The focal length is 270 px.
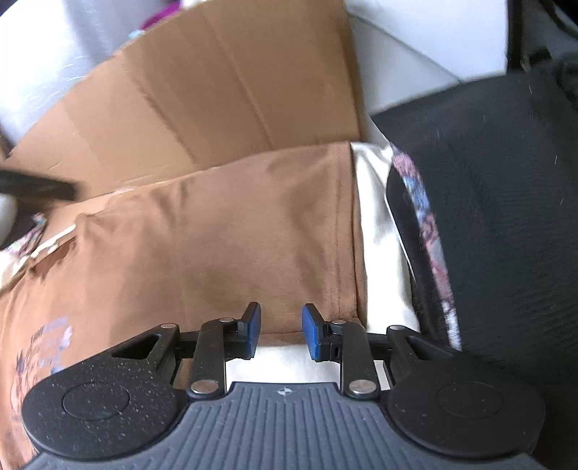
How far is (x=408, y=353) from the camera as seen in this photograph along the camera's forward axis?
2.70 inches

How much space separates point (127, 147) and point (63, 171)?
0.239m

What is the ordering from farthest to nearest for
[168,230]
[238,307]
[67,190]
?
[67,190], [168,230], [238,307]

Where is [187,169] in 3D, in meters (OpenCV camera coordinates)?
(-0.145, -0.112, 0.368)

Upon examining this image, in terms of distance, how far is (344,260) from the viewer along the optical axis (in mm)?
198

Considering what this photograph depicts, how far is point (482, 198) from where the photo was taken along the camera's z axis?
86 millimetres

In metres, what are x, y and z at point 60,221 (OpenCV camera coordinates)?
(-0.440, -0.047, 0.386)

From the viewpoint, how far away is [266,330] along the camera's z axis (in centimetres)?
18.5

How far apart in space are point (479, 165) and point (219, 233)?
0.732 ft

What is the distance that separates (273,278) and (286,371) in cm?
7.4

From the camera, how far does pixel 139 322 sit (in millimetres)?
220

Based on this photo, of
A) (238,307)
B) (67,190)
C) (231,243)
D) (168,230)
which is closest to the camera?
(238,307)

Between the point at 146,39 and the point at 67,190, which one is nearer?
the point at 146,39

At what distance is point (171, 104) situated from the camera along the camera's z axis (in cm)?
27.8

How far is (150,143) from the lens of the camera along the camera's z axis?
337 millimetres

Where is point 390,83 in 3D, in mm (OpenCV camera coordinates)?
(116, -179, 242)

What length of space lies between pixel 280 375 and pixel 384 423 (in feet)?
0.437

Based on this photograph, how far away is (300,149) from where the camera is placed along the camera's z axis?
0.923ft

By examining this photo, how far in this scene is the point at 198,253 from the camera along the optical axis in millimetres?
249

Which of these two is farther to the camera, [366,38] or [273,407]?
[366,38]

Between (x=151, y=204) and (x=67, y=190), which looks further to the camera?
(x=67, y=190)

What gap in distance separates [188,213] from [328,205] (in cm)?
15.7

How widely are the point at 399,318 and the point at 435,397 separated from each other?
0.122 m
